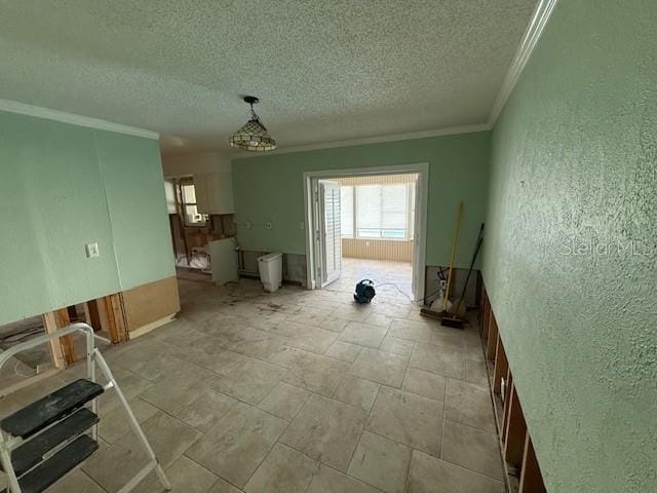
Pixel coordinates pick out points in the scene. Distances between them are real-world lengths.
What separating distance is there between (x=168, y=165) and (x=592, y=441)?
257 inches

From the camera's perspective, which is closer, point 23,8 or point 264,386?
point 23,8

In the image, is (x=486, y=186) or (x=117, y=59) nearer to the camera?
(x=117, y=59)

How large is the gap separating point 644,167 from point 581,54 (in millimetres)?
576

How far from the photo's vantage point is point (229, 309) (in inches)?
154

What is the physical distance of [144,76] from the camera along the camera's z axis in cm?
185

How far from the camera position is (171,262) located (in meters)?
3.58

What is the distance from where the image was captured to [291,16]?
4.20 feet

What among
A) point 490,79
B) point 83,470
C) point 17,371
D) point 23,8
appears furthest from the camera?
point 17,371

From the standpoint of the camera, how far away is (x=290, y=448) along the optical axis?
171 cm

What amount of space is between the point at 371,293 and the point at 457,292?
48.3 inches

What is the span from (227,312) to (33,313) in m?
1.91

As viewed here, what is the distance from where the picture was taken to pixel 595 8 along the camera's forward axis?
771 millimetres

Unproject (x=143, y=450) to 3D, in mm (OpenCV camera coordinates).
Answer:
(-1230, 1352, 1727)

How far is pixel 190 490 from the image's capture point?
57.9 inches

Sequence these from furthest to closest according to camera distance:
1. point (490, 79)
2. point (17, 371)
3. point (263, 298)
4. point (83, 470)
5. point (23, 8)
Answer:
point (263, 298)
point (17, 371)
point (490, 79)
point (83, 470)
point (23, 8)

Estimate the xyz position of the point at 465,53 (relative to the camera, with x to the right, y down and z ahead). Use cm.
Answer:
(86, -121, 164)

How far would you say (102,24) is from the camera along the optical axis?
51.7 inches

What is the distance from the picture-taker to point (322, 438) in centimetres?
178

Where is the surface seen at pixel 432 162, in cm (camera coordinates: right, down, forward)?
(142, -114, 354)

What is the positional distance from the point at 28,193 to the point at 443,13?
3.48 meters

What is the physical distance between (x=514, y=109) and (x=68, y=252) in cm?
414
